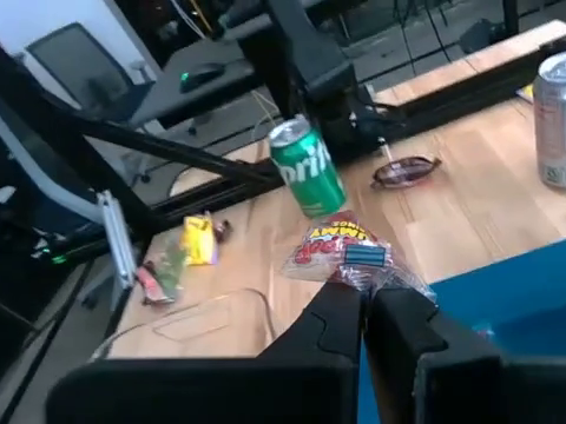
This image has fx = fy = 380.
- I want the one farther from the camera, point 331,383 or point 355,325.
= point 355,325
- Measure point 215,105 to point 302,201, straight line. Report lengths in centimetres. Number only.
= 62.4
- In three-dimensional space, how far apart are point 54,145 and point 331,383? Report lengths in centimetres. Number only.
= 63.1
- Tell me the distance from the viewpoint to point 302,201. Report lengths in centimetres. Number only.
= 49.2
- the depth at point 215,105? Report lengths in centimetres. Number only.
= 102.1
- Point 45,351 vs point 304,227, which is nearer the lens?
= point 304,227
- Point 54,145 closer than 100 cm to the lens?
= yes
